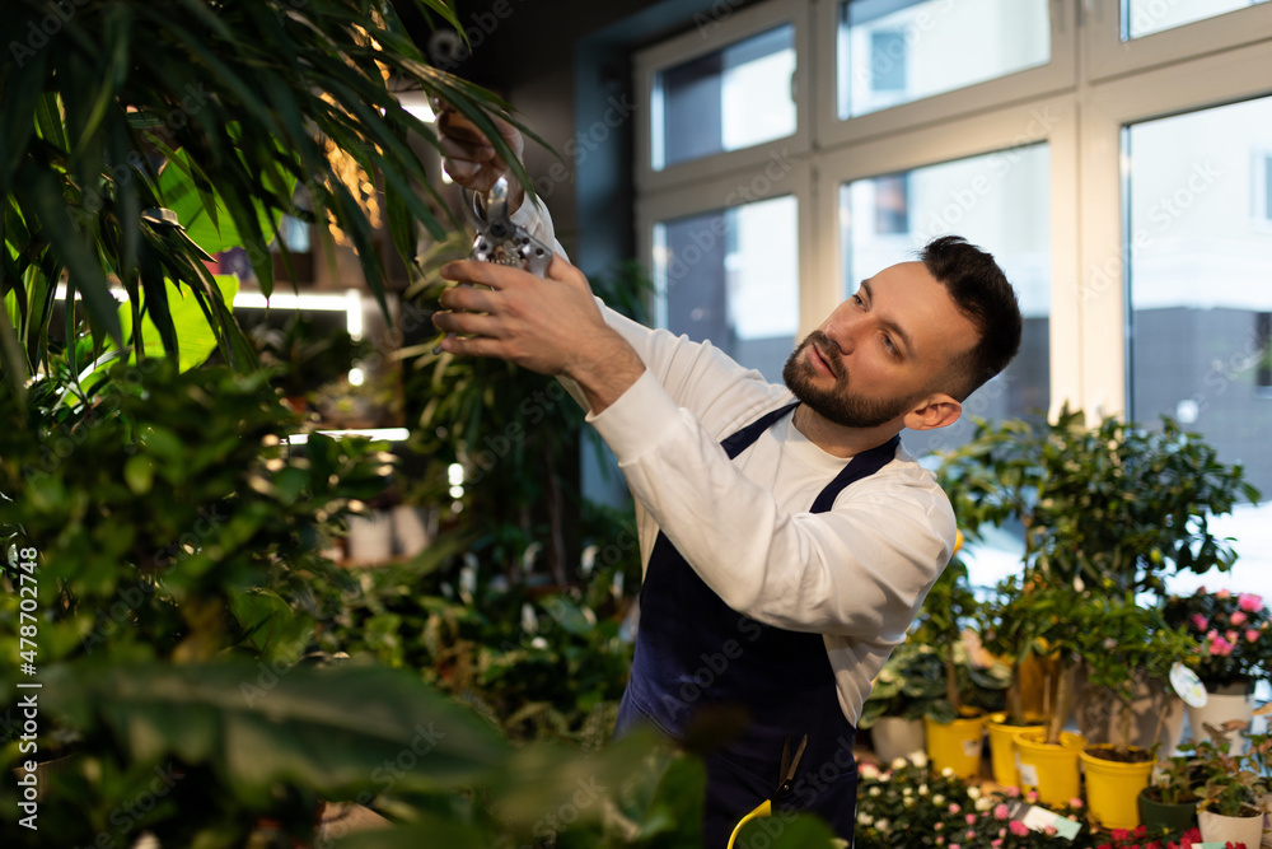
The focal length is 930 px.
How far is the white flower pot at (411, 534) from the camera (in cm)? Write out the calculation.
Edge pixels: (410, 505), (410, 557)
Actual span ≈ 22.2 cm
Span in pixels = 557 - 505 = 52 px
Distance from the camera = focal length · actual span / span in pixels = 930 · 22.2 / 52 = 397.0 cm
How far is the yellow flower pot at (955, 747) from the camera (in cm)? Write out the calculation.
Edge pixels: (960, 718), (960, 778)
Actual span ≈ 15.2 cm
Span in pixels = 778 - 718 = 60 px
Distance from the camera = focal length · actual span / span in pixels = 930 · 15.2 / 60 = 235.6 cm
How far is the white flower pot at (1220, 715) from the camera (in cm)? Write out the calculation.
Edge pixels: (1188, 714), (1252, 714)
Actual span ≈ 13.9 cm
Span in pixels = 1252 - 1188 = 64 px
Distance from the camera = focal length · actual span / span in pixels = 930 · 13.9 / 64 = 202.0 cm
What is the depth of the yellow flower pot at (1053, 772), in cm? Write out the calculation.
Edge pixels: (1043, 729), (1043, 802)
Actual span ≈ 16.6 cm
Span in pixels = 802 - 729 = 73 px
Distance from the camera = focal length · actual span / span in pixels = 930 · 16.6 / 73 = 211.5 cm
